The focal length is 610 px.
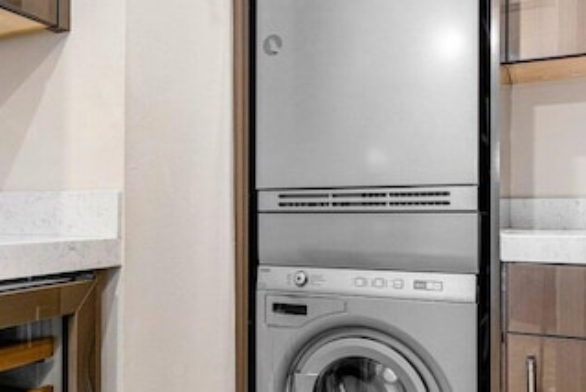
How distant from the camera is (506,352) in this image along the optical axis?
65.4 inches

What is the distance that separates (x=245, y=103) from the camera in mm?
1957

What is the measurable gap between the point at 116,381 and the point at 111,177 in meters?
0.49

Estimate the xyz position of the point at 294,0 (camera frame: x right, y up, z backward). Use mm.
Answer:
(1, 604, -1922)

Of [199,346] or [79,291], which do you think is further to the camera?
[199,346]

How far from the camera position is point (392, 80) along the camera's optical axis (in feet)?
5.87

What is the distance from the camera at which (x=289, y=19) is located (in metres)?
1.93

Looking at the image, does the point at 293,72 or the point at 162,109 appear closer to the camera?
the point at 162,109

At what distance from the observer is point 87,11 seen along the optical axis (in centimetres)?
149

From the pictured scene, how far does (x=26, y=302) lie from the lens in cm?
120

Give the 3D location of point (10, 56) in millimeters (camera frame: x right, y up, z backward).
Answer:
(-768, 378, -1610)

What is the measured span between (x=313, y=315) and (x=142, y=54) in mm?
910

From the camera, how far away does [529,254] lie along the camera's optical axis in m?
1.63

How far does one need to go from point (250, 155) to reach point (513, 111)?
972 mm

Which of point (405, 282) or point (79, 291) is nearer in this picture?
point (79, 291)

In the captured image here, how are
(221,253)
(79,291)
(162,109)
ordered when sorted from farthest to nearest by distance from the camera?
(221,253) > (162,109) > (79,291)

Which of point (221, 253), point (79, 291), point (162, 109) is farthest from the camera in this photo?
point (221, 253)

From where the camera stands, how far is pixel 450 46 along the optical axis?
5.68ft

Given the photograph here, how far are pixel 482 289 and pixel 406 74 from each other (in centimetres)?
63

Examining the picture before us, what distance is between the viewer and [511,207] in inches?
87.9

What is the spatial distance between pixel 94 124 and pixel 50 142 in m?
0.15

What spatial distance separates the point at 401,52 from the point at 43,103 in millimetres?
996

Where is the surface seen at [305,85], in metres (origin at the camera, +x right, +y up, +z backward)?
(0.03, 0.34, -1.90)
